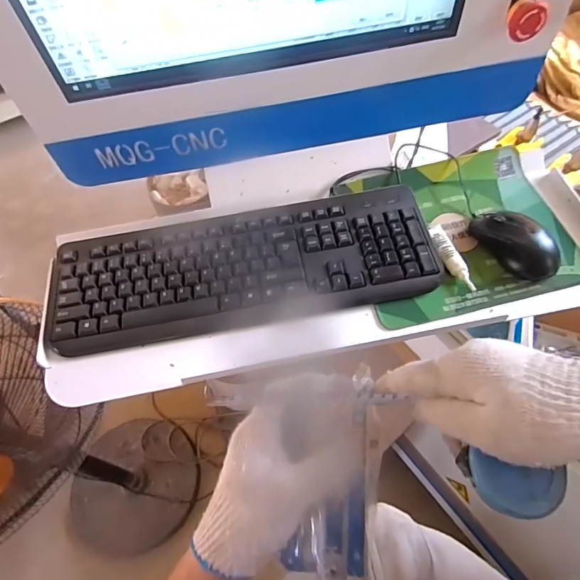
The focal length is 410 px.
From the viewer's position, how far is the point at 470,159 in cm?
55.0

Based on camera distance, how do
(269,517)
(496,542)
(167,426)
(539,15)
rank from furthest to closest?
(167,426) > (496,542) > (539,15) > (269,517)

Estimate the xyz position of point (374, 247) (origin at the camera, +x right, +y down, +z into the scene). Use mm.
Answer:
(100, -50, 482)

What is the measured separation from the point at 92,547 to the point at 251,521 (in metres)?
1.501

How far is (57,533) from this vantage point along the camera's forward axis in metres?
1.411

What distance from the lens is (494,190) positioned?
547 mm

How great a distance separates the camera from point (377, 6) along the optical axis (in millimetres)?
420

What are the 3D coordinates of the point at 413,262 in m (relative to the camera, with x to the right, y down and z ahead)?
(0.140, -0.031, 0.468)

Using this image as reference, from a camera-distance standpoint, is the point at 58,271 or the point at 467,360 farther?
the point at 58,271

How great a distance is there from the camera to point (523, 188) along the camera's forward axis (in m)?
0.556

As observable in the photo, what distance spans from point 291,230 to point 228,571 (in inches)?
13.62

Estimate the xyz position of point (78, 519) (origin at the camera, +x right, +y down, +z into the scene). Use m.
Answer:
(-0.724, 0.785, 1.408)

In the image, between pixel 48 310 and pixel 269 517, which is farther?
pixel 48 310

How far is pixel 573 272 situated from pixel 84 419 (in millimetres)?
849

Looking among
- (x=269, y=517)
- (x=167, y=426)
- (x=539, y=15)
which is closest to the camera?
(x=269, y=517)

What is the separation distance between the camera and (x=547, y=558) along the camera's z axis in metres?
0.932

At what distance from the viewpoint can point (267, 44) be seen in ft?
1.424

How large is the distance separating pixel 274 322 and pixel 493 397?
9.44 inches

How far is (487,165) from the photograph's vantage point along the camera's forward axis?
1.825ft

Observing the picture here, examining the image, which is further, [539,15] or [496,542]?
[496,542]

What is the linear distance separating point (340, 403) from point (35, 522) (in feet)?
5.062

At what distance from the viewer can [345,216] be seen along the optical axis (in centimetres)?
50.9

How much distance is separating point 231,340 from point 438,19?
16.27 inches
